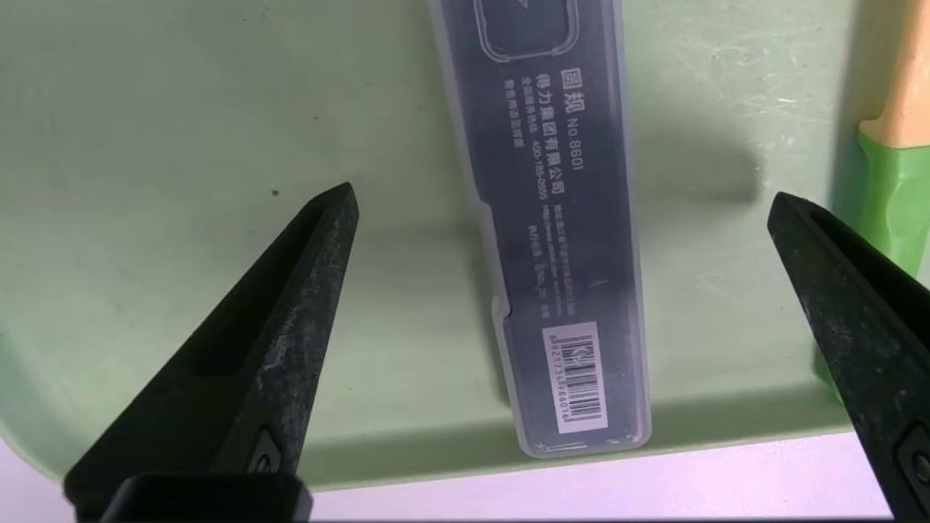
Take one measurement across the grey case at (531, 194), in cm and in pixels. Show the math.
Physical span ≈ 3.2 cm
Edges: (477, 200), (630, 184)
Apparent span = √((630 - 477)² + (200 - 184)²) = 154 px
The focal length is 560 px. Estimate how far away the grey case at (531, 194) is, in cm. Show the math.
Depth = focal length · physical span / apparent span = 560 · 3.2 / 154 = 11.6 cm
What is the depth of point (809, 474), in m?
0.177
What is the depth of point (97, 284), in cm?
14.2
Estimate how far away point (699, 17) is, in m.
0.116
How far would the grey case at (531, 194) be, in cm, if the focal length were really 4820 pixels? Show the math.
Depth = focal length · physical span / apparent span = 4820 · 3.2 / 154 = 100.2 cm
